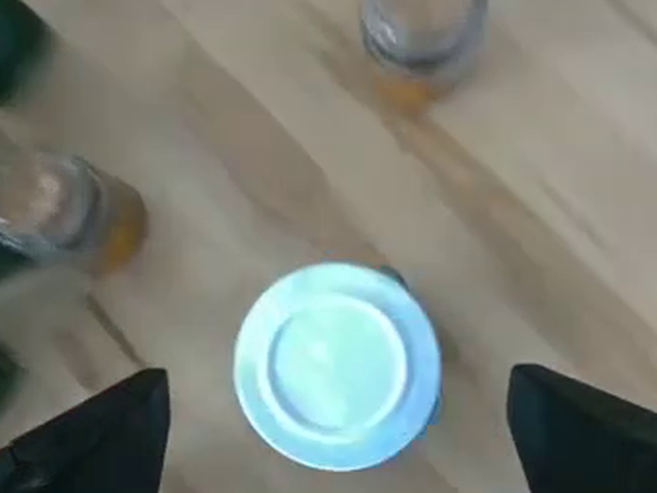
(1) What distance is the white-lidded jar located at x=334, y=363 from the robot's fingertips?
Solution: About 2.1 inches
